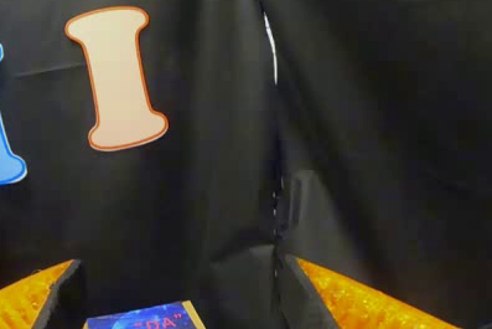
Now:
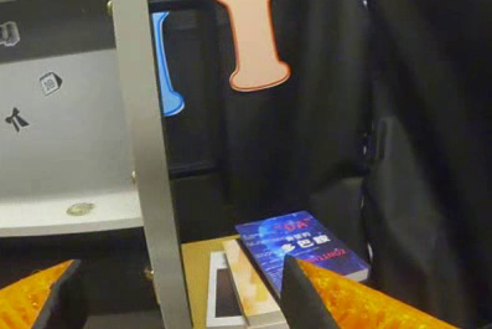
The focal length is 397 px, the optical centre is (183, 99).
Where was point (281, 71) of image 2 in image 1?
[157, 123]
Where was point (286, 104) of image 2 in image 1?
[168, 161]
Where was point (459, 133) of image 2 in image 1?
[389, 203]
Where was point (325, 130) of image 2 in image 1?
[221, 191]
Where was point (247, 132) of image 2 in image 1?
[111, 200]
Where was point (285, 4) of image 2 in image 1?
[163, 37]
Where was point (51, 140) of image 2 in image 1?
out of view
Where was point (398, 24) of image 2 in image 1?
[306, 55]
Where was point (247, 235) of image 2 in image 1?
out of view
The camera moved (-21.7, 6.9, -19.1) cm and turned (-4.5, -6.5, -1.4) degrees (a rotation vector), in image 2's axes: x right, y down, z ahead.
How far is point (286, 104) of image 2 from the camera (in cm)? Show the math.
In image 1: (168, 161)
Lens distortion: too large to triangulate
Estimated depth: about 104.3 cm
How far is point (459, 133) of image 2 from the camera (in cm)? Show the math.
In image 1: (389, 203)
Lens distortion: too large to triangulate
Estimated depth: about 71.2 cm
